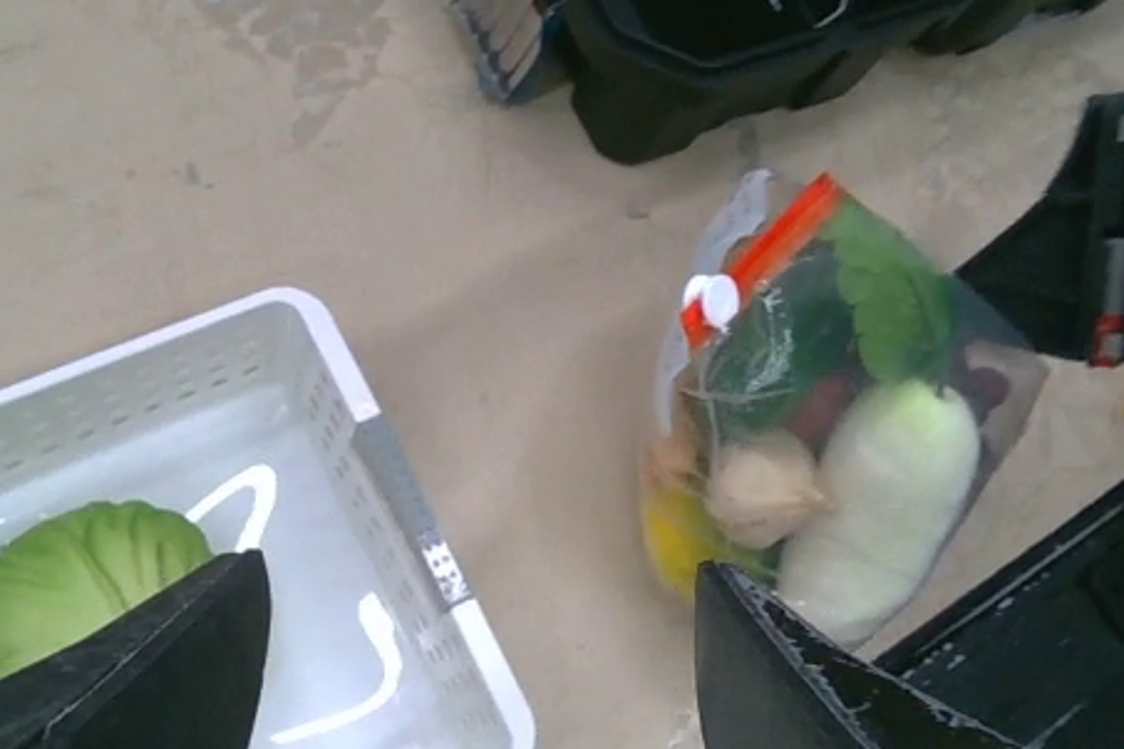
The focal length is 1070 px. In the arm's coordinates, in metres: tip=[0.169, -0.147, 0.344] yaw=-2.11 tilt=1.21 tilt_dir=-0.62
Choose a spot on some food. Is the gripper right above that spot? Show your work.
Food: at (98, 559)
Where the gripper would land: (333, 726)
Error right in the image ≈ -0.091 m
Error up in the image ≈ 0.049 m
Image right, in the arm's axes = (cos(yaw), sin(yaw)) = (cos(-2.11), sin(-2.11)) = (-0.513, -0.858)
Image up, in the arm's axes = (-sin(yaw), cos(yaw)) = (0.858, -0.513)
Move = error right × image right + error up × image up = -0.091 × (-0.513, -0.858) + 0.049 × (0.858, -0.513) = (0.089, 0.053) m
New position = tip + move = (0.169, -0.147) + (0.089, 0.053) = (0.258, -0.094) m
Distance to move = √(0.089² + 0.053²) = 0.104 m
Lined up (within 0.02 m)? 0.104 ≥ 0.02, so no
